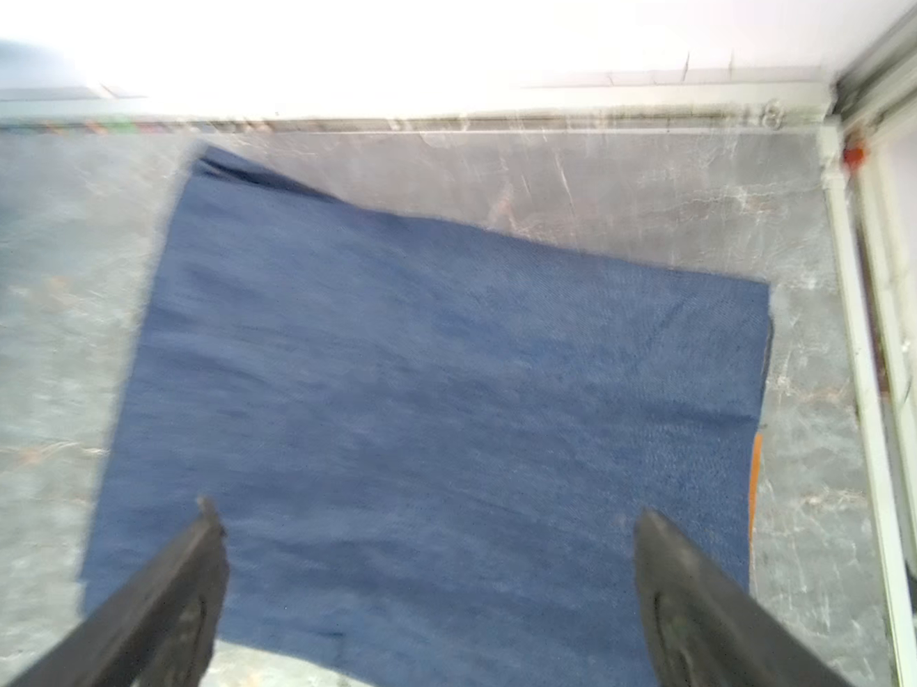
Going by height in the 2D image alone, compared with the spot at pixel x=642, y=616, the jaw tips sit higher.
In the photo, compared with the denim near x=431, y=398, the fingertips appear lower.
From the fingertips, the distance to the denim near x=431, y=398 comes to 0.16 metres.
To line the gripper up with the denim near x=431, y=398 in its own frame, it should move 0.01 metres right and 0.08 metres down.
